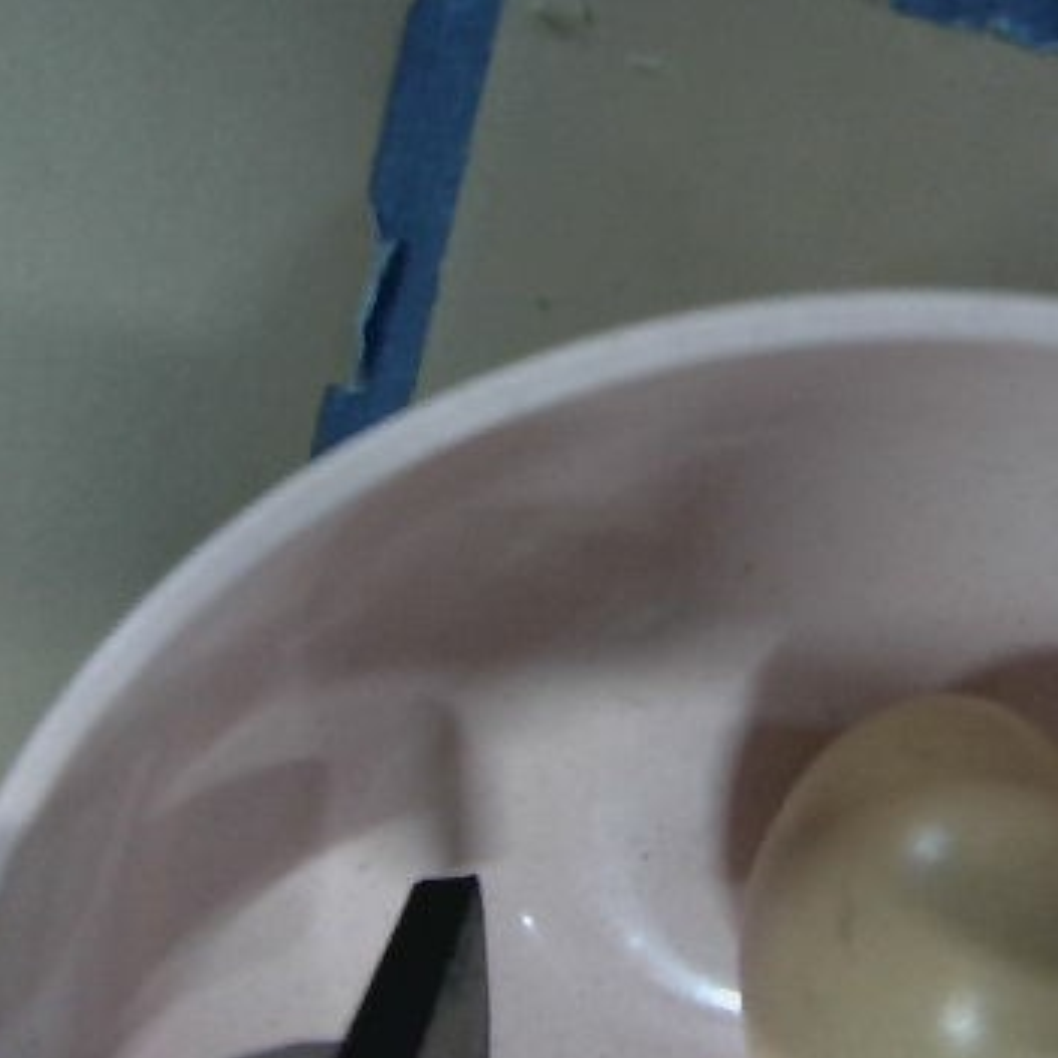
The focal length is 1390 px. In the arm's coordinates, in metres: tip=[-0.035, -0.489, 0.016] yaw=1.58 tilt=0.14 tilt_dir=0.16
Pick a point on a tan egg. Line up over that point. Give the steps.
Tan egg: pixel (938, 917)
Where the gripper would land: (812, 936)
Offset right in the picture ≈ 0.011 m
Offset up in the picture ≈ 0.013 m
Picture right, in the arm's axes = (cos(yaw), sin(yaw)) = (cos(1.58), sin(1.58)) = (-0.009, 1.000)
Picture up, in the arm's axes = (-sin(yaw), cos(yaw)) = (-1.000, -0.009)
Move = offset right * picture right + offset up * picture up = 0.011 * (-0.009, 1.000) + 0.013 * (-1.000, -0.009) = (-0.013, 0.011) m
New position = tip + move = (-0.035, -0.489) + (-0.013, 0.011) = (-0.048, -0.478) m
Distance to move = sqrt((-0.013)^2 + 0.011^2) = 0.017 m
Already lined up (within 0.02 m)? 0.017 < 0.02, so yes
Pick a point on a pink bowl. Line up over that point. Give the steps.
Pink bowl: pixel (339, 616)
Where the gripper would land: (812, 936)
Offset right in the picture ≈ -0.052 m
Offset up in the picture ≈ 0.038 m
Picture right, in the arm's axes = (cos(yaw), sin(yaw)) = (cos(1.58), sin(1.58)) = (-0.009, 1.000)
Picture up, in the arm's axes = (-sin(yaw), cos(yaw)) = (-1.000, -0.009)
Move = offset right * picture right + offset up * picture up = -0.052 * (-0.009, 1.000) + 0.038 * (-1.000, -0.009) = (-0.038, -0.052) m
New position = tip + move = (-0.035, -0.489) + (-0.038, -0.052) = (-0.073, -0.541) m
Distance to move = sqrt((-0.038)^2 + (-0.052)^2) = 0.064 m
Already lined up (within 0.02 m)? 0.064 >= 0.02, so no
